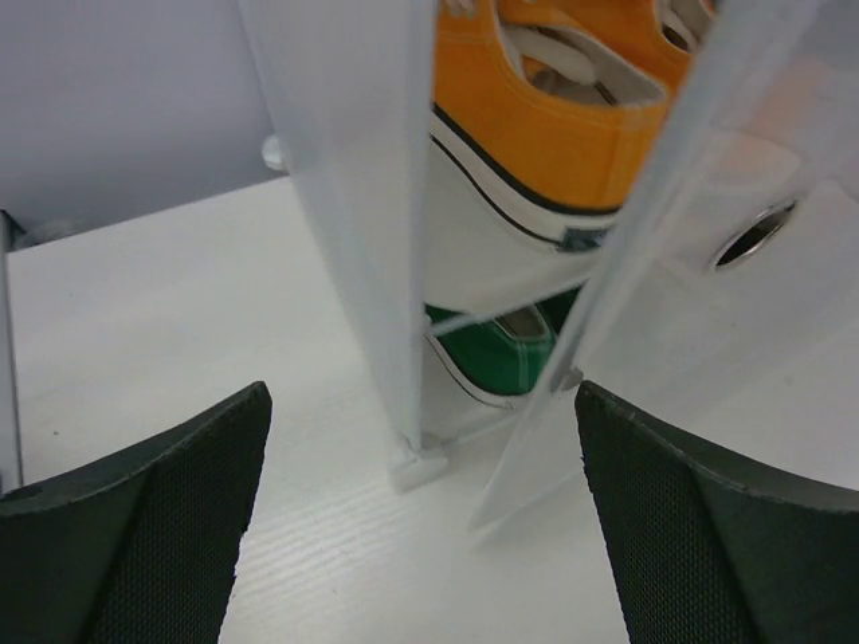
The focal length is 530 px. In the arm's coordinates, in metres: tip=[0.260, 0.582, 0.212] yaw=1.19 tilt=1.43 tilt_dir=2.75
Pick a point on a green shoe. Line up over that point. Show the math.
Green shoe: at (497, 358)
Where the gripper would land: (402, 531)
Offset right in the picture ≈ 0.049 m
Offset up in the picture ≈ 0.077 m
Picture right, in the arm's axes = (cos(yaw), sin(yaw)) = (cos(1.19), sin(1.19)) = (0.372, 0.928)
Picture up, in the arm's axes = (-sin(yaw), cos(yaw)) = (-0.928, 0.372)
Move = offset right * picture right + offset up * picture up = 0.049 * (0.372, 0.928) + 0.077 * (-0.928, 0.372) = (-0.053, 0.074) m
Target = tip + move = (0.260, 0.582) + (-0.053, 0.074) = (0.207, 0.656) m
Distance to move = sqrt((-0.053)^2 + 0.074^2) = 0.091 m
Already lined up (within 0.02 m)? 0.091 >= 0.02, so no
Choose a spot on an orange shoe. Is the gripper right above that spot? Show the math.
Orange shoe: at (544, 117)
Where the gripper would land: (402, 531)
Offset right in the picture ≈ 0.045 m
Offset up in the picture ≈ 0.104 m
Picture right, in the arm's axes = (cos(yaw), sin(yaw)) = (cos(1.19), sin(1.19)) = (0.372, 0.928)
Picture up, in the arm's axes = (-sin(yaw), cos(yaw)) = (-0.928, 0.372)
Move = offset right * picture right + offset up * picture up = 0.045 * (0.372, 0.928) + 0.104 * (-0.928, 0.372) = (-0.080, 0.080) m
Target = tip + move = (0.260, 0.582) + (-0.080, 0.080) = (0.180, 0.662) m
Distance to move = sqrt((-0.080)^2 + 0.080^2) = 0.113 m
Lined up (within 0.02 m)? 0.113 >= 0.02, so no
